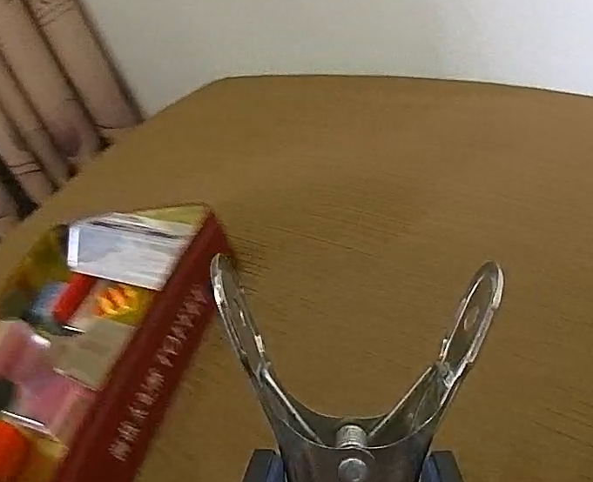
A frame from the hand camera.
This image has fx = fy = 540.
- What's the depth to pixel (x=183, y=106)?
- 28.4 in
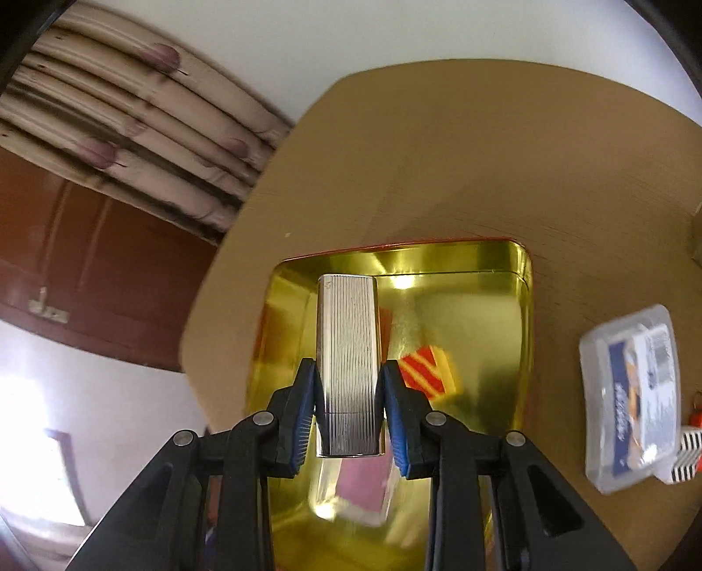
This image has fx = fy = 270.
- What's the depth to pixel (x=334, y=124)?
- 12.9 in
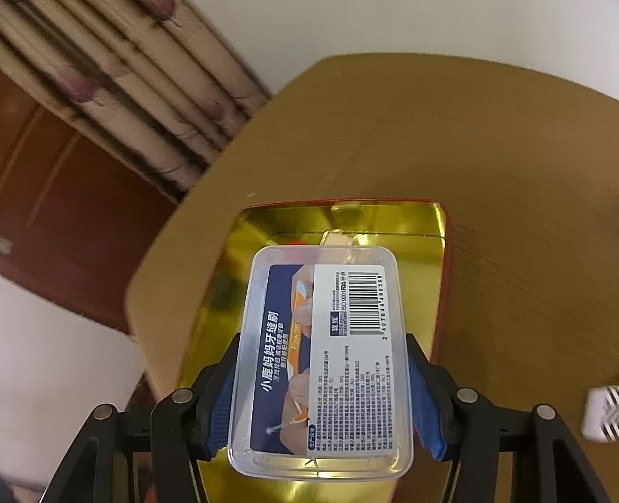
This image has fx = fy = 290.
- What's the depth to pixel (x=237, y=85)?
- 28.6 in
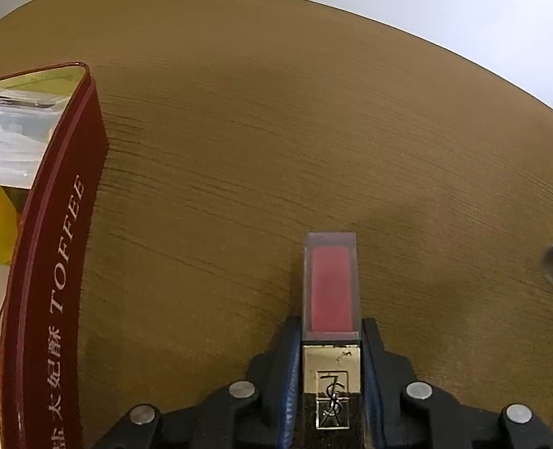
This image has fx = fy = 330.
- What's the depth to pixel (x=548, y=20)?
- 9.4 in
